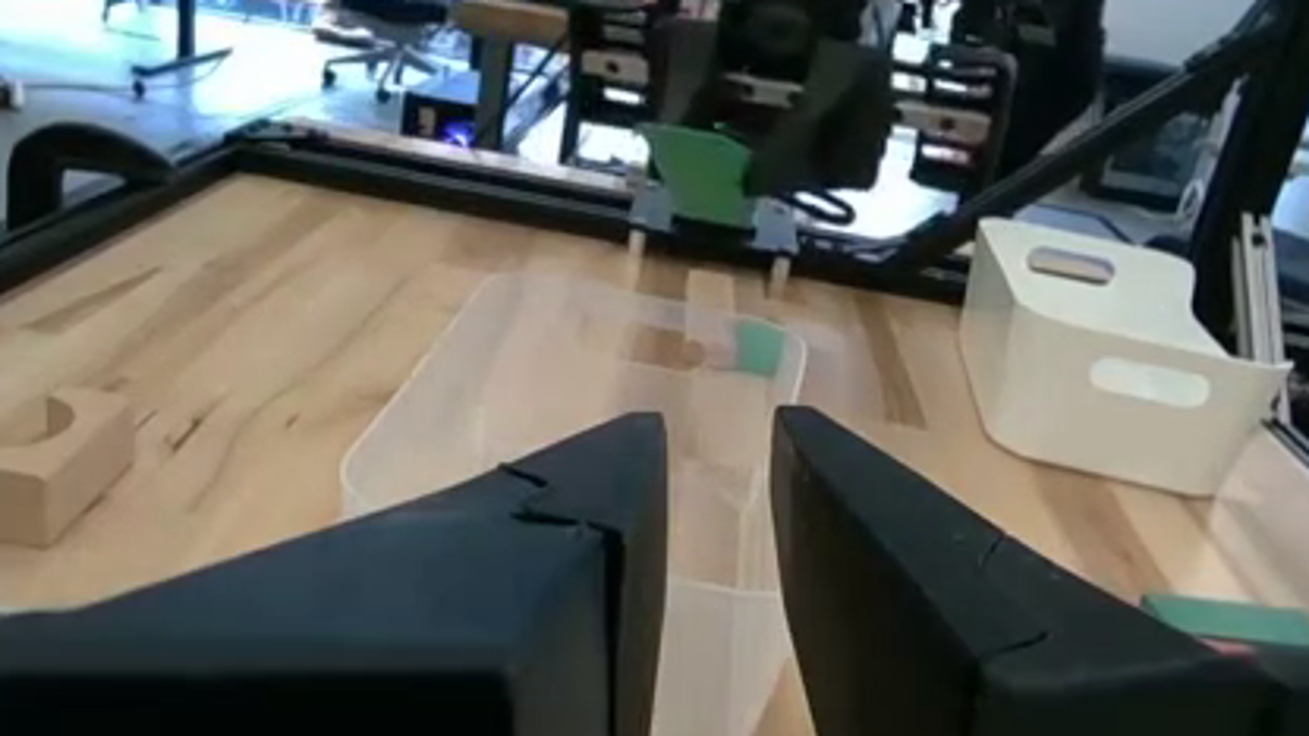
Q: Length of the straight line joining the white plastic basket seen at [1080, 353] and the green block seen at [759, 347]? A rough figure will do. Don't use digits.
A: one hundred seventy-six millimetres
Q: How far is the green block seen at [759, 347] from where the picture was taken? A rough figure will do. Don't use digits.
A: six hundred five millimetres
